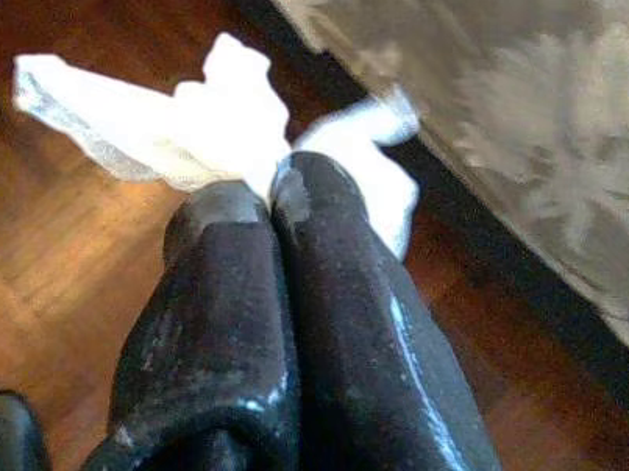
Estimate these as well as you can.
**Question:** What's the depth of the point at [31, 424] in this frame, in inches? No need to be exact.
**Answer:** Roughly 24 in.

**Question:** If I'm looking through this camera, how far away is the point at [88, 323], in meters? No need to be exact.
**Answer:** Its depth is about 0.65 m.

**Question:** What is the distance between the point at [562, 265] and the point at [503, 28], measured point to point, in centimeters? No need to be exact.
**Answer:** About 21 cm, straight-line.

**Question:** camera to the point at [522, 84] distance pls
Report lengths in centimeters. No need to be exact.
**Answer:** 37 cm or so.

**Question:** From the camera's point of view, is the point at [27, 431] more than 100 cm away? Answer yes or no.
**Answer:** No

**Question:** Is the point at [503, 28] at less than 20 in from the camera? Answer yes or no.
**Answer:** Yes

